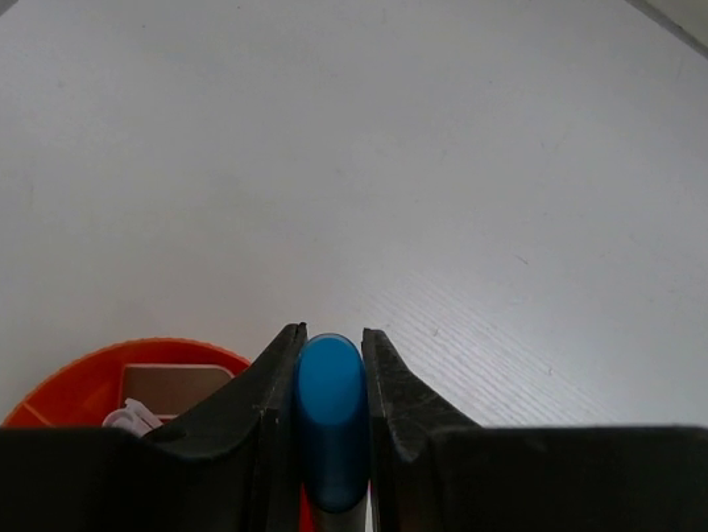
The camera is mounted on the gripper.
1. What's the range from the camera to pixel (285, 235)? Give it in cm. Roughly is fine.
35
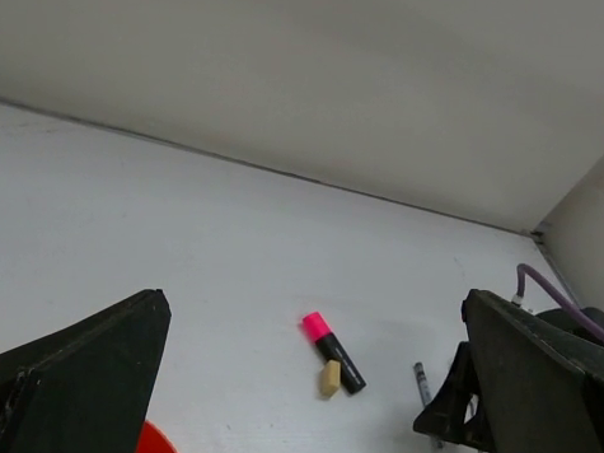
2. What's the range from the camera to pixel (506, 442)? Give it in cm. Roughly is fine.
11
